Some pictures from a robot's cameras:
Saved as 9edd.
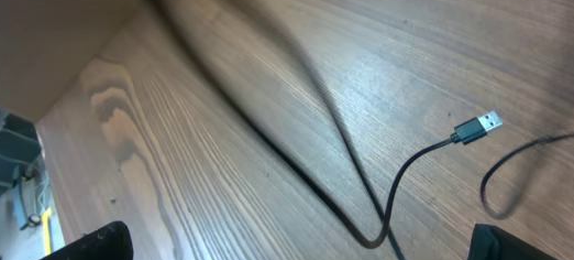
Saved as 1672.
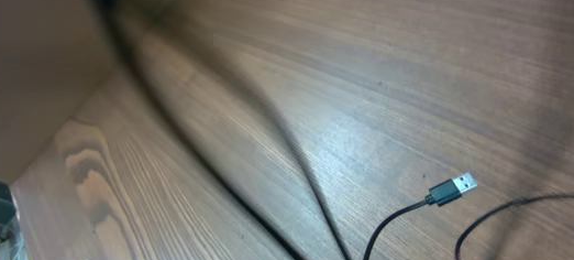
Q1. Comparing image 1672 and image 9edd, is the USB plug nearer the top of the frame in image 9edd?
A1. yes

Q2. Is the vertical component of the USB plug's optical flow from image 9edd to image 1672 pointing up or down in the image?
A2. down

